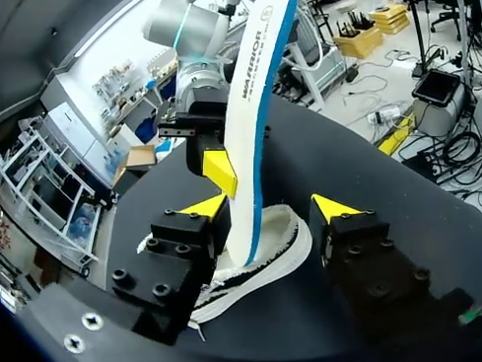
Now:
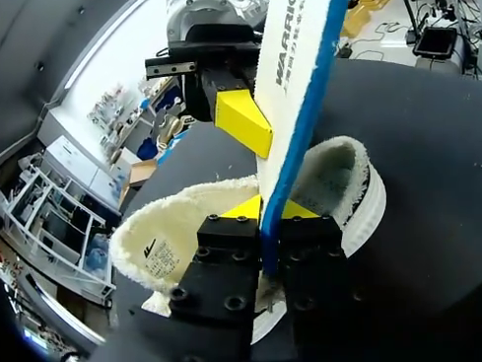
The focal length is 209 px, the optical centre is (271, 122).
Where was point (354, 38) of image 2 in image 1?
[362, 60]
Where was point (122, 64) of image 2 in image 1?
[135, 42]
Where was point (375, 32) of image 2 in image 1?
[384, 57]
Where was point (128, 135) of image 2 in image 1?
[130, 112]
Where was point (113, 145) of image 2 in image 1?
[114, 119]
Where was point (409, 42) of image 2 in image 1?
[414, 75]
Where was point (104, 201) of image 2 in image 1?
[97, 173]
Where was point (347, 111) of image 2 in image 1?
[309, 174]
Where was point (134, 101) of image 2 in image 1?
[141, 79]
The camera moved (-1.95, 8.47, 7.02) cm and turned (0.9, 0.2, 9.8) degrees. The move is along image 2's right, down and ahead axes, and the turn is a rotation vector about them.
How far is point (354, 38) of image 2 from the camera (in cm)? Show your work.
Match in image 1: (362, 60)
Lens distortion: too large to triangulate
Estimated depth: about 188.7 cm
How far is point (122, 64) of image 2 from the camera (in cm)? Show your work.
Match in image 1: (135, 42)
Lens distortion: too large to triangulate
Estimated depth: about 349.8 cm
